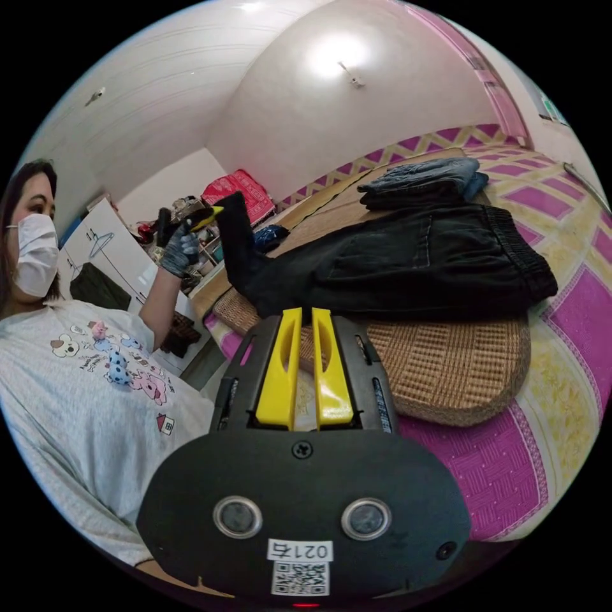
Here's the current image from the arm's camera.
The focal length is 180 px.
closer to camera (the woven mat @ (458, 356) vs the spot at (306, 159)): woven mat @ (458, 356)
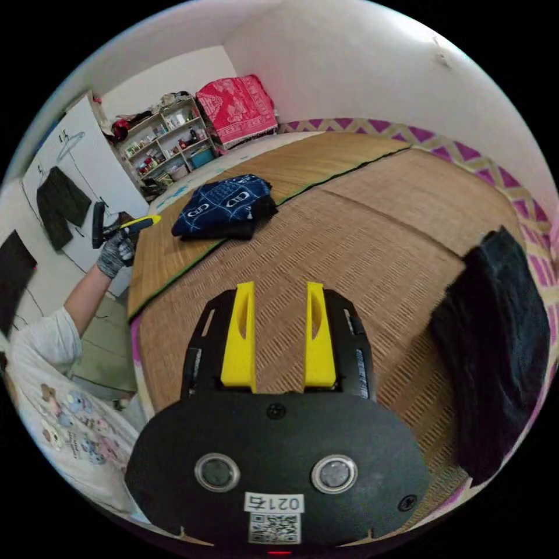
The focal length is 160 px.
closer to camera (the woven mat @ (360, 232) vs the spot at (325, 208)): woven mat @ (360, 232)
